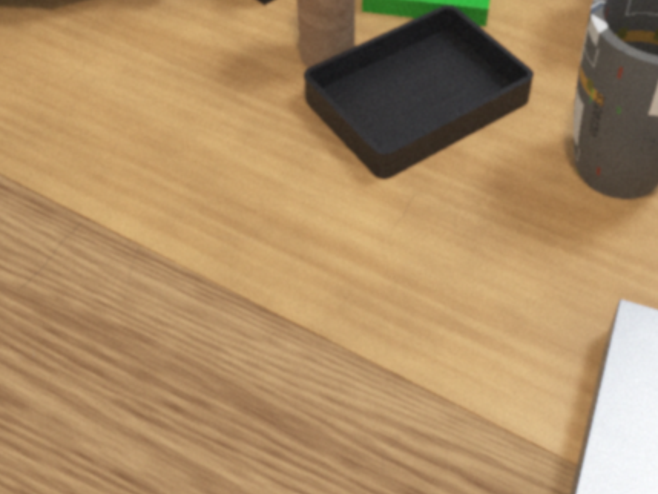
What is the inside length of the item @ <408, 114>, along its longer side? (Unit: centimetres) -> 9 centimetres
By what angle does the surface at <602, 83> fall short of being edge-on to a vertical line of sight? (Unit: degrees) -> 1°
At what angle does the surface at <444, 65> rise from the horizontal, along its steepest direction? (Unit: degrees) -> 0°
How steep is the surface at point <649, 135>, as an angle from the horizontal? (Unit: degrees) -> 86°
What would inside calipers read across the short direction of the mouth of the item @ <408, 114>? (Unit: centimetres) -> 6 centimetres
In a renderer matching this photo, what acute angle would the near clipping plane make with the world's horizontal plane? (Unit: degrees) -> 37°
